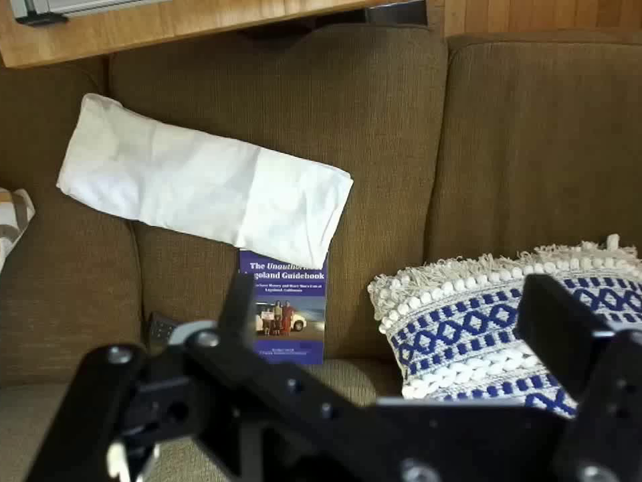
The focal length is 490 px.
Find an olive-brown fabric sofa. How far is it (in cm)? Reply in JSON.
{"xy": [384, 128], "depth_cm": 78.6}
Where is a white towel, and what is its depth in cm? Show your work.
Position in the image: (204, 181)
Opposite edges: (68, 143), (337, 226)
Size in pixels = √((337 - 68)² + (226 - 143)²) = 282 px
True size ≈ 45.5 cm
Depth = focal length · true size / size in pixels = 490 · 45.5 / 282 = 79.1 cm
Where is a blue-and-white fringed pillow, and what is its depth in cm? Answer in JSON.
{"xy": [457, 328], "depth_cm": 76.1}
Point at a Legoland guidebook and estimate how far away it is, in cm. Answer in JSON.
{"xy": [291, 314], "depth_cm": 89.5}
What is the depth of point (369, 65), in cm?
75.8
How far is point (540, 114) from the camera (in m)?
0.778
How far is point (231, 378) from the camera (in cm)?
9.8
